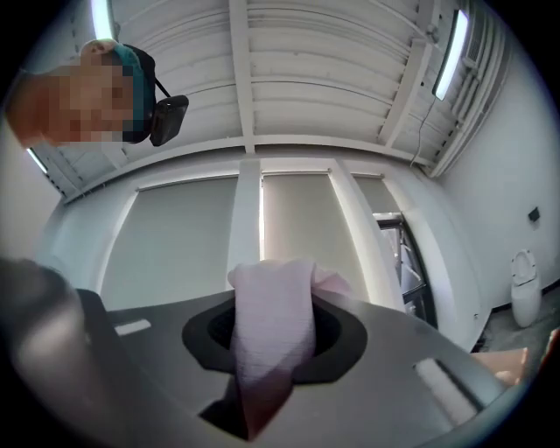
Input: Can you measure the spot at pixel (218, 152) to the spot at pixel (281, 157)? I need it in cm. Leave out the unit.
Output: 71.8
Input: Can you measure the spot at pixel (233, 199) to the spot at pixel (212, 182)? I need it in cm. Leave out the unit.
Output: 38.3
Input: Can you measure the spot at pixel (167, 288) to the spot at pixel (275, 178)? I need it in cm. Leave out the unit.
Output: 139.0
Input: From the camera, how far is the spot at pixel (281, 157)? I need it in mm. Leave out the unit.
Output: 1280
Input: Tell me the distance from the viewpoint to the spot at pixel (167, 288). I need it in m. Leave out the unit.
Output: 0.756
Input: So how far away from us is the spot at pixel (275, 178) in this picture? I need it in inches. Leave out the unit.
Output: 54.1
